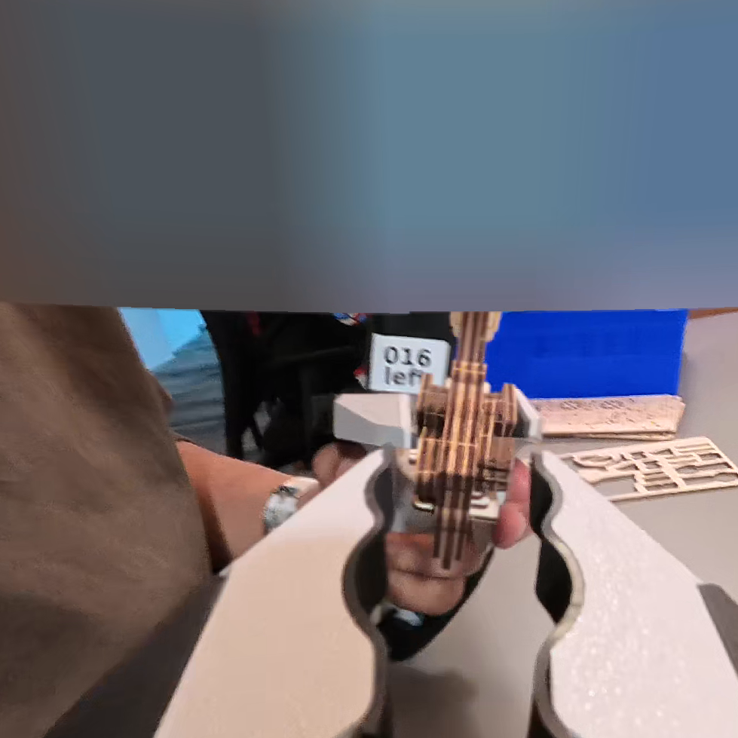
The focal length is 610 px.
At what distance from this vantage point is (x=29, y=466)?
0.222m

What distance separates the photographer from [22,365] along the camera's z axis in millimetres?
249

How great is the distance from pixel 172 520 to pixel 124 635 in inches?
3.14

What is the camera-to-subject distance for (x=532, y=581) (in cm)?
34.2

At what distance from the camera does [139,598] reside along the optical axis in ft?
0.763

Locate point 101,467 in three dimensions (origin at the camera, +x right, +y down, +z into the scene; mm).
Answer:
(-105, 44, 261)

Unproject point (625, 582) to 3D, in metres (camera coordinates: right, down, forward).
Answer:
(0.039, 0.032, 0.082)

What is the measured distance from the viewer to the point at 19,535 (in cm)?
20.1

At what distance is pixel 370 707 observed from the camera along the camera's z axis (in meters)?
0.066

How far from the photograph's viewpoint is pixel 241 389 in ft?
4.573

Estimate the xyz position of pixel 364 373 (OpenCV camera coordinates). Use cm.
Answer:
(0.0, 0.7, 33.7)

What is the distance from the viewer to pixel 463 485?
14.4 cm

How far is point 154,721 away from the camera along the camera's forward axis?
0.224 feet
